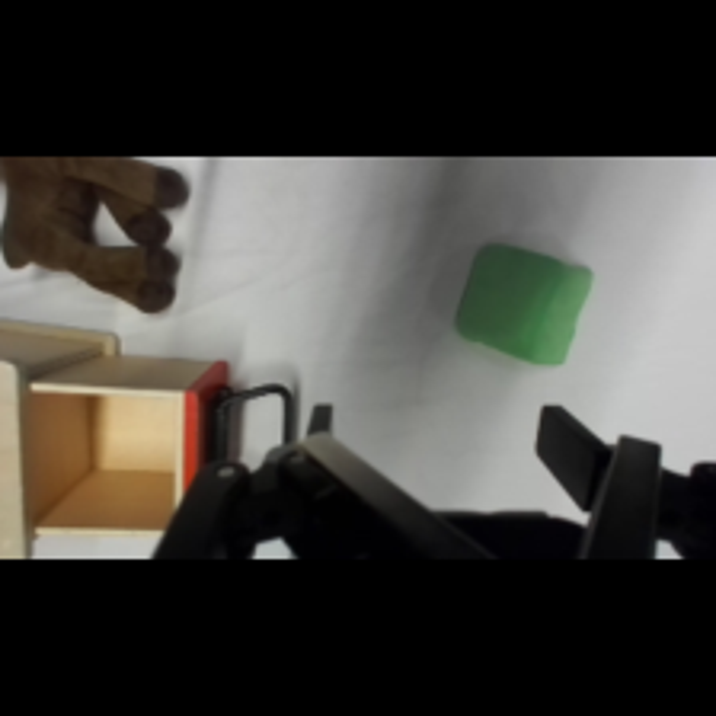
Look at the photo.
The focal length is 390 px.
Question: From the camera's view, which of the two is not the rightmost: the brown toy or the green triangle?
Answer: The brown toy.

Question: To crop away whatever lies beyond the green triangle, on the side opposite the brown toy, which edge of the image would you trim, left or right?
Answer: Right.

